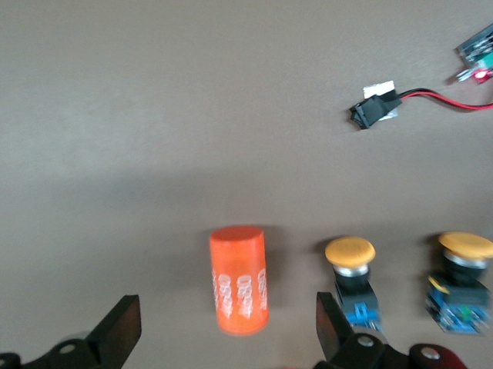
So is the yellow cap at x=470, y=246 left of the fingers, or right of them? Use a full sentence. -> From the hand's current position, the yellow cap at x=470, y=246 is to the right.
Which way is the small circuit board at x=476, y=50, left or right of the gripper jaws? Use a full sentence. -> In the photo, the small circuit board at x=476, y=50 is found to the right of the gripper.
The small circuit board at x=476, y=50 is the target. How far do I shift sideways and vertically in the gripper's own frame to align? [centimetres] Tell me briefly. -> You'd move 18.8 centimetres to the right and 16.4 centimetres up.
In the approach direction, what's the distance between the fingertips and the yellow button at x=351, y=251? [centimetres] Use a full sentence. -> The yellow button at x=351, y=251 lies ahead of the gripper tips, along the gripper axis, by 8.0 centimetres.
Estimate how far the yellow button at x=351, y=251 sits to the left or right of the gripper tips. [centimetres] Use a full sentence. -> Measured left/right from the fingertips, the yellow button at x=351, y=251 sits 9.4 centimetres to the right.
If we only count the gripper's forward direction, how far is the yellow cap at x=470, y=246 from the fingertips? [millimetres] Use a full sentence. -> The remaining forward travel before the fingers are even with the yellow cap at x=470, y=246 is 75 millimetres.
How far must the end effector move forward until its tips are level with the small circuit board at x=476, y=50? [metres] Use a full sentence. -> The small circuit board at x=476, y=50 lies ahead of the gripper tips, along the gripper axis, by 0.083 metres.
